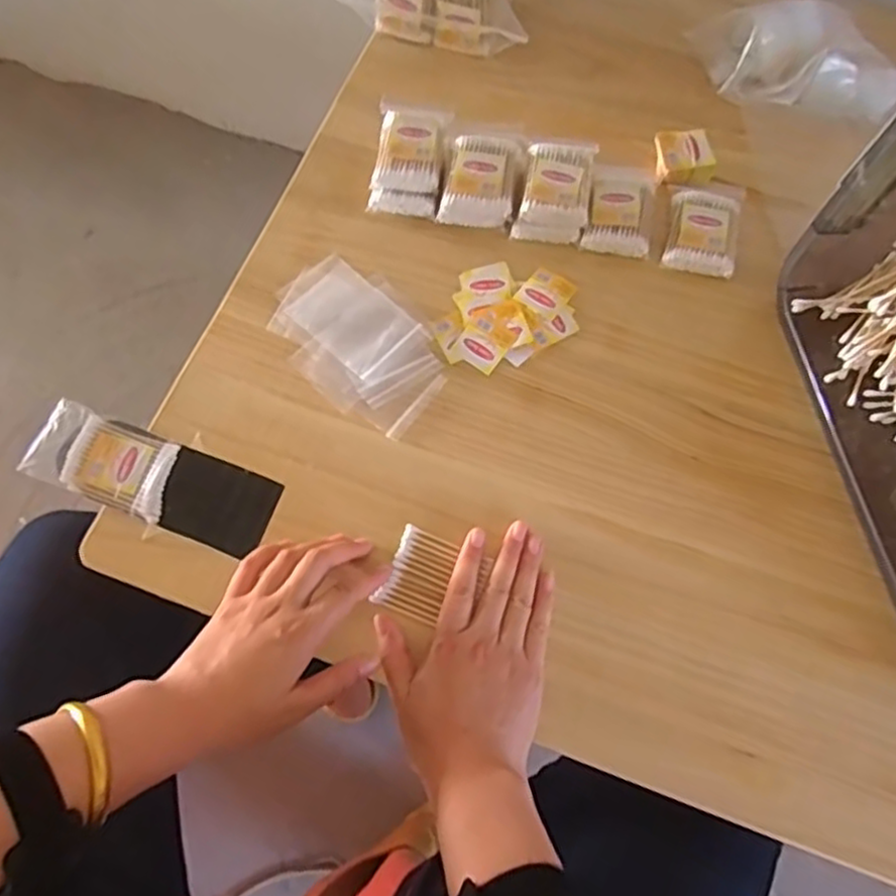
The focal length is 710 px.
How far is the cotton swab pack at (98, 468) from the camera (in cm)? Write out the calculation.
Opposite edges: (23, 455), (162, 509)
True size ≈ 11.2 cm
Size in pixels = sqrt((162 - 23)^2 + (509 - 455)^2) = 149 px
Distance from the camera = focal length * true size / size in pixels = 710 * 11.2 / 149 = 53.4 cm
